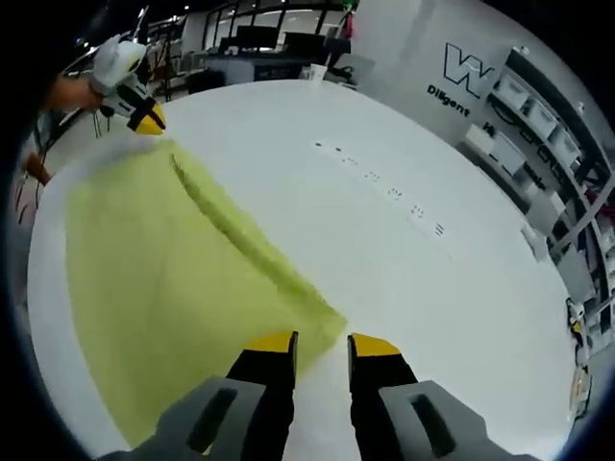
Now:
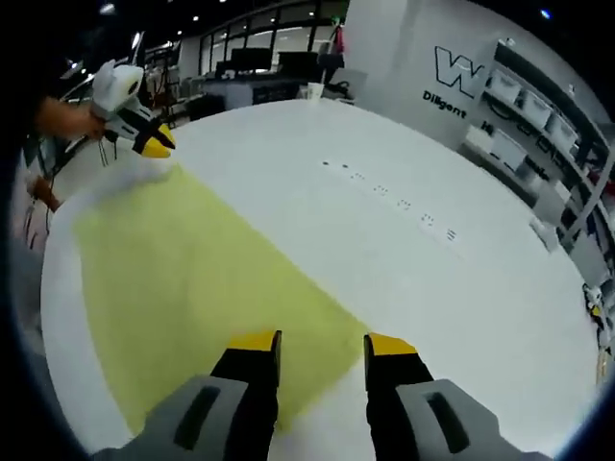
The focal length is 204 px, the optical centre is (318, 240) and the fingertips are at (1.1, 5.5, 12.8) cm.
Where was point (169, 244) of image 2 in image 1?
[157, 221]
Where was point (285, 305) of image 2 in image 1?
[267, 294]
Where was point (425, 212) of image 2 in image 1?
[415, 204]
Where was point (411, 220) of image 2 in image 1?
[401, 211]
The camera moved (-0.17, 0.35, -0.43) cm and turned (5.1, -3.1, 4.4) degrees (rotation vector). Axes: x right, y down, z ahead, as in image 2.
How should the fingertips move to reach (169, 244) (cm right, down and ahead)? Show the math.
In image 1: (157, 221)
Lens distortion: too large to triangulate
Depth ≈ 17.7 cm
Right of the camera ≈ -16.1 cm
Down from the camera ≈ 0.5 cm
Offset = (right, down, depth) - fingertips = (-16.1, 0.5, 17.7) - (1.1, 5.5, 12.8) = (-17.2, -5.0, 4.9) cm
Between the fingers? no
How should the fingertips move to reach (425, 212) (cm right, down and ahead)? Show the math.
In image 1: (415, 204)
Lens distortion: small
Without the rotation = (415, 204) rotated by (-5.1, 3.1, -4.4) degrees = (425, 214)
Shift in y = 214 - 212 = 2 px, too small to triangulate
Depth ≈ 28.0 cm
Right of the camera ≈ 16.2 cm
Down from the camera ≈ -4.2 cm
Offset = (right, down, depth) - fingertips = (16.2, -4.2, 28.0) - (1.1, 5.5, 12.8) = (15.1, -9.7, 15.2) cm
Between the fingers? no
